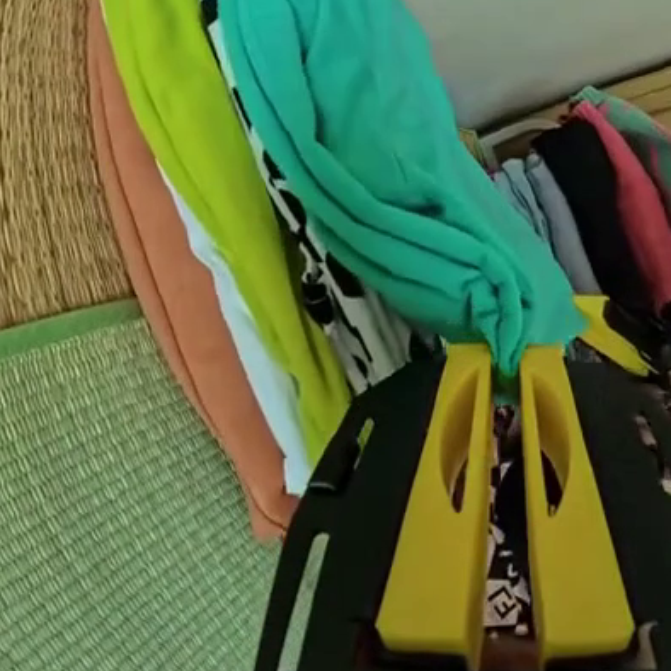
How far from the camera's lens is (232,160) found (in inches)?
8.03

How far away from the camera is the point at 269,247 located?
0.662ft

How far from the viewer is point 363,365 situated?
0.198 meters

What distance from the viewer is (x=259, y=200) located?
203mm

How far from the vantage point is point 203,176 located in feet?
0.666
